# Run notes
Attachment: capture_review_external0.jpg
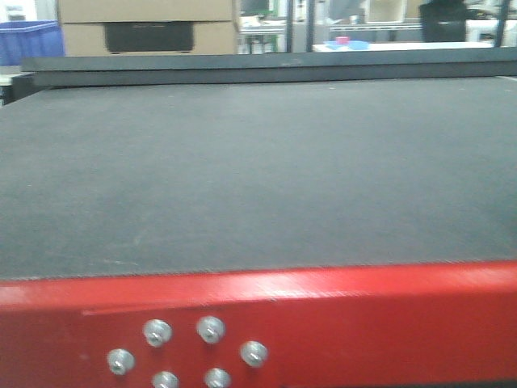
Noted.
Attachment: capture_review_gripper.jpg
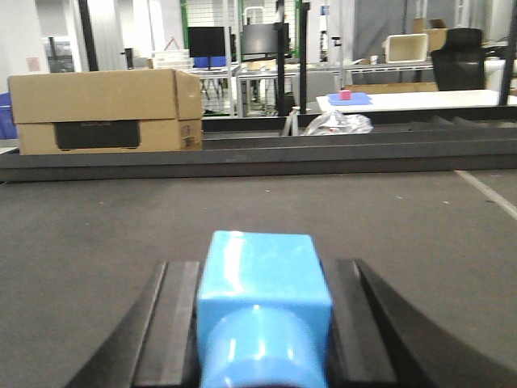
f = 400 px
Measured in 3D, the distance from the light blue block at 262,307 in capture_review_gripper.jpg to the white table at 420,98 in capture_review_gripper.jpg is 92.6 inches.
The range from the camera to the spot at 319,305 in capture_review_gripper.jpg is 3.3 inches.
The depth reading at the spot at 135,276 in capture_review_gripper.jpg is 25.2 inches.
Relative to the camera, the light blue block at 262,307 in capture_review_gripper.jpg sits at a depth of 3.3 inches.
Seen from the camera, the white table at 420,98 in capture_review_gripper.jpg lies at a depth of 86.8 inches.
